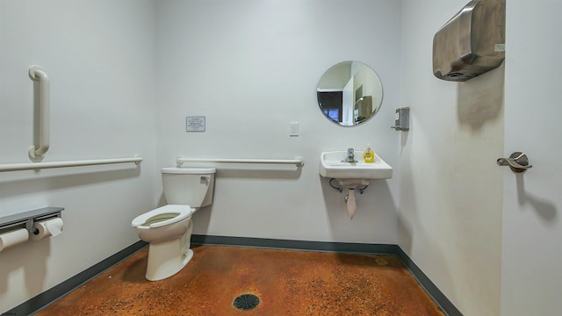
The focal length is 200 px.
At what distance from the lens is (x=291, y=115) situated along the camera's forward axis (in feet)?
5.76

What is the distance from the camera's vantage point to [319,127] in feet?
5.68

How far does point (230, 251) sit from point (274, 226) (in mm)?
434

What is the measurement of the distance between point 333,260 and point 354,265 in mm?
159

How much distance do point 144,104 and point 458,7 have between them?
223cm

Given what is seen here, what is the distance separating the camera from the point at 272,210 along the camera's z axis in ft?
5.90

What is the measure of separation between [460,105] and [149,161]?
2256 millimetres

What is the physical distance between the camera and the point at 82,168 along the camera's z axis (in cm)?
132

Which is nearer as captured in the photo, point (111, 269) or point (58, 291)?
point (58, 291)

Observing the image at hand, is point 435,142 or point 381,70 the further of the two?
point 381,70

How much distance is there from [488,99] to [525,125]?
0.33 metres

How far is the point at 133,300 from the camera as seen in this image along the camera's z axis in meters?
1.20

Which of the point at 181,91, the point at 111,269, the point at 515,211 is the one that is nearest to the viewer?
the point at 515,211

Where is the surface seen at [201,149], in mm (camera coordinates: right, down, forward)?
(-724, -76, 1856)

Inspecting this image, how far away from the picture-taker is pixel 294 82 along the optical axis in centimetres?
174

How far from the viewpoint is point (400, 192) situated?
1.67 m

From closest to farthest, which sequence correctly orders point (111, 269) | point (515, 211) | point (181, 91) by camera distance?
point (515, 211)
point (111, 269)
point (181, 91)

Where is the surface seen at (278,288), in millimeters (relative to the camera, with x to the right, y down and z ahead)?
(-14, 833, 1303)

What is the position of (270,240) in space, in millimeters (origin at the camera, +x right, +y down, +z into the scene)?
(-89, 734, 1805)

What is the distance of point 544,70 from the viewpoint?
55 cm

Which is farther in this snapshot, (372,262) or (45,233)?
(372,262)

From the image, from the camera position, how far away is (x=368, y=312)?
3.64ft

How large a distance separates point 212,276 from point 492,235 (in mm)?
1550
